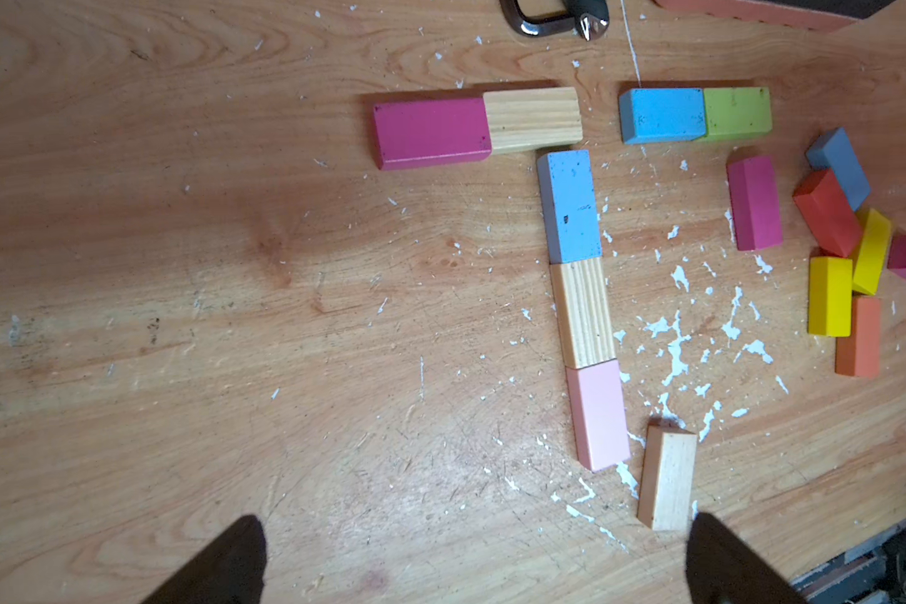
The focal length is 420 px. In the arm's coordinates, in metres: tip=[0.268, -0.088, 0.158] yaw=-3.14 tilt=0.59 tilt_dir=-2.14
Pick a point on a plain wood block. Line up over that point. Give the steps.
Plain wood block: at (531, 120)
Where the gripper would land: (388, 402)
Error right in the picture ~ 0.077 m
Error up in the picture ~ 0.148 m
Picture right, in the arm's axes = (cos(yaw), sin(yaw)) = (cos(-3.14), sin(-3.14)) = (-1.000, -0.002)
Picture up, in the arm's axes = (-sin(yaw), cos(yaw)) = (0.002, -1.000)
Move = error right * picture right + error up * picture up = 0.077 * (-1.000, -0.002) + 0.148 * (0.002, -1.000) = (-0.077, -0.148) m
New position = tip + move = (0.268, -0.088) + (-0.077, -0.148) = (0.191, -0.236) m
Length of the move = sqrt((-0.077)**2 + (-0.148)**2) = 0.167 m
Lined up before the move (within 0.02 m)? 0.167 >= 0.02, so no
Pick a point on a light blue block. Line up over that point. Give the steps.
Light blue block: at (569, 207)
Where the gripper would land: (388, 402)
Error right in the picture ~ 0.102 m
Error up in the picture ~ 0.103 m
Picture right, in the arm's axes = (cos(yaw), sin(yaw)) = (cos(-3.14), sin(-3.14)) = (-1.000, -0.002)
Picture up, in the arm's axes = (-sin(yaw), cos(yaw)) = (0.002, -1.000)
Move = error right * picture right + error up * picture up = 0.102 * (-1.000, -0.002) + 0.103 * (0.002, -1.000) = (-0.102, -0.103) m
New position = tip + move = (0.268, -0.088) + (-0.102, -0.103) = (0.166, -0.191) m
Length of the move = sqrt((-0.102)**2 + (-0.103)**2) = 0.145 m
Lined up before the move (within 0.02 m)? 0.145 >= 0.02, so no
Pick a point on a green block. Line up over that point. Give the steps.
Green block: at (737, 112)
Where the gripper would land: (388, 402)
Error right in the picture ~ 0.234 m
Error up in the picture ~ 0.174 m
Picture right, in the arm's axes = (cos(yaw), sin(yaw)) = (cos(-3.14), sin(-3.14)) = (-1.000, -0.002)
Picture up, in the arm's axes = (-sin(yaw), cos(yaw)) = (0.002, -1.000)
Move = error right * picture right + error up * picture up = 0.234 * (-1.000, -0.002) + 0.174 * (0.002, -1.000) = (-0.234, -0.174) m
New position = tip + move = (0.268, -0.088) + (-0.234, -0.174) = (0.034, -0.262) m
Length of the move = sqrt((-0.234)**2 + (-0.174)**2) = 0.292 m
Lined up before the move (within 0.02 m)? 0.292 >= 0.02, so no
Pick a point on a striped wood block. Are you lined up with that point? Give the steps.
Striped wood block: at (583, 312)
Where the gripper would land: (388, 402)
Error right in the picture ~ 0.112 m
Error up in the picture ~ 0.045 m
Picture right, in the arm's axes = (cos(yaw), sin(yaw)) = (cos(-3.14), sin(-3.14)) = (-1.000, -0.002)
Picture up, in the arm's axes = (-sin(yaw), cos(yaw)) = (0.002, -1.000)
Move = error right * picture right + error up * picture up = 0.112 * (-1.000, -0.002) + 0.045 * (0.002, -1.000) = (-0.112, -0.045) m
New position = tip + move = (0.268, -0.088) + (-0.112, -0.045) = (0.156, -0.133) m
Length of the move = sqrt((-0.112)**2 + (-0.045)**2) = 0.121 m
Lined up (within 0.02 m)? 0.121 >= 0.02, so no
